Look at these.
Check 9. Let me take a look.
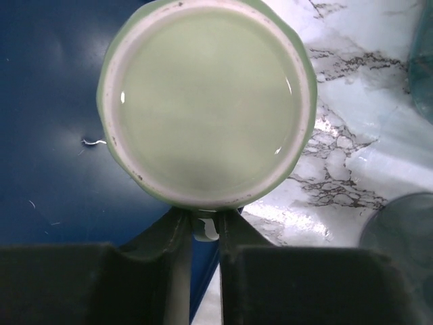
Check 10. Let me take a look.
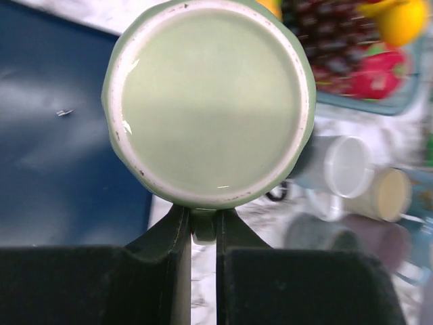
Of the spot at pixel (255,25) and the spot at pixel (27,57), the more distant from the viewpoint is the spot at pixel (27,57).
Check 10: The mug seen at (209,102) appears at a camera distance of 9.2 centimeters.
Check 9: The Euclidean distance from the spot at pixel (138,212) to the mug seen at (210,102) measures 13.2 centimeters.
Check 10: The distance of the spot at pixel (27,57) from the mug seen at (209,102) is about 29.3 centimeters.
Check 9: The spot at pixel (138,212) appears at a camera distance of 19.7 centimeters.
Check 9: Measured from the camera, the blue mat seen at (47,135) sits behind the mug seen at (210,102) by 8.8 centimeters.
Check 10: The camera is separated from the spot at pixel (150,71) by 9.0 centimeters.
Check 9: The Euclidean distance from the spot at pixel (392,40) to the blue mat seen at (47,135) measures 23.7 centimeters.
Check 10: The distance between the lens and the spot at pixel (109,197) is 32.6 centimeters.
